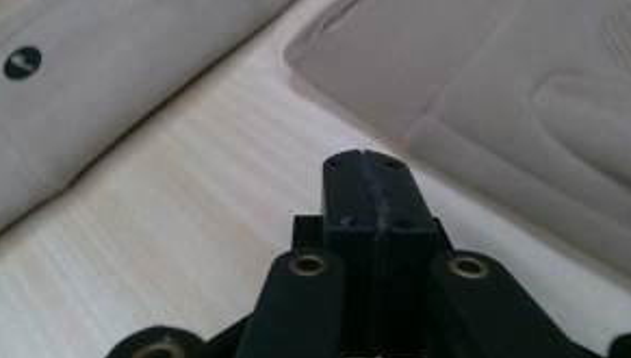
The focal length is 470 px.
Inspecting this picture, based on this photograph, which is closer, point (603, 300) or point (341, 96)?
point (603, 300)

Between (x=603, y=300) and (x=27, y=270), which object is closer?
(x=603, y=300)

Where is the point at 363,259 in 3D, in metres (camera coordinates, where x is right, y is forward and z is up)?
(0.007, 0.075, -0.013)

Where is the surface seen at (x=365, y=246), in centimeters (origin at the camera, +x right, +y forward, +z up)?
(0.8, 7.5, -1.0)

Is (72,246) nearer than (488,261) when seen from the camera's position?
No

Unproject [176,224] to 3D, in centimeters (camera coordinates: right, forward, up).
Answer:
(-4.4, 14.9, -1.4)

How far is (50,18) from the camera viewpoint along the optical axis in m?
0.180

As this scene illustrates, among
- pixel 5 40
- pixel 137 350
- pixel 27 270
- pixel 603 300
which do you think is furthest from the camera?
pixel 5 40

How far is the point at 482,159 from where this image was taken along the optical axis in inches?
5.45

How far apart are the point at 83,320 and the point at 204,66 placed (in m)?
0.094

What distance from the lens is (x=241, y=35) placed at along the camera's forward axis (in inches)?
7.02

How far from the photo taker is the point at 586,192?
0.416 ft

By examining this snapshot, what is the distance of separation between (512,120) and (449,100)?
1.9cm

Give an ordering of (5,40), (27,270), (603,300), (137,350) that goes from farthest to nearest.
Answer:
(5,40) → (27,270) → (603,300) → (137,350)

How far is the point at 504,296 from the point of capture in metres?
0.064

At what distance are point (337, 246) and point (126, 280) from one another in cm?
9.2

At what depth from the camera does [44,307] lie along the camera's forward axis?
0.464 ft

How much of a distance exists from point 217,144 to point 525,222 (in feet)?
0.329

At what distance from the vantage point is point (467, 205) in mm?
142

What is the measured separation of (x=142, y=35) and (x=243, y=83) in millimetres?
41

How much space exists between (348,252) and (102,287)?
98mm

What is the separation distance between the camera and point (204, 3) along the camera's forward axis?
0.573 ft

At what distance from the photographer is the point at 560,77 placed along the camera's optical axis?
13.7cm
